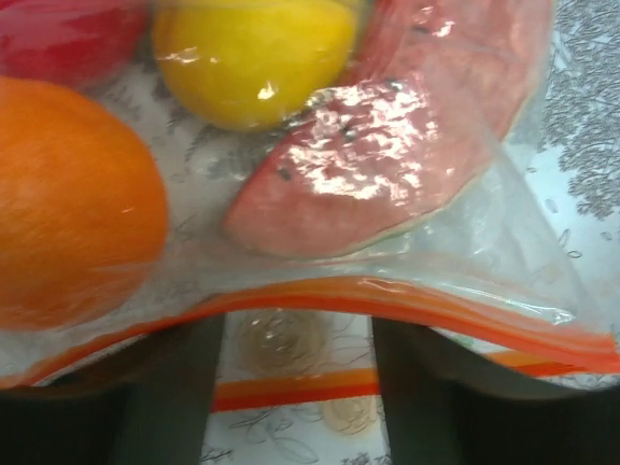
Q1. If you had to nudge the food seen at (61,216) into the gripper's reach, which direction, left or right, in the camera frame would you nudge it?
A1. Right

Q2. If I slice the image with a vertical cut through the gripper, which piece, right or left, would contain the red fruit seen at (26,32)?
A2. Left

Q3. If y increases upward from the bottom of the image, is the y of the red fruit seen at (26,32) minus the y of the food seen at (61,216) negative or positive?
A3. Positive

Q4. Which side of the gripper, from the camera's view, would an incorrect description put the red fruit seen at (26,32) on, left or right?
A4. Right

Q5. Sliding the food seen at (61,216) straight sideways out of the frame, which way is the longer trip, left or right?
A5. Right

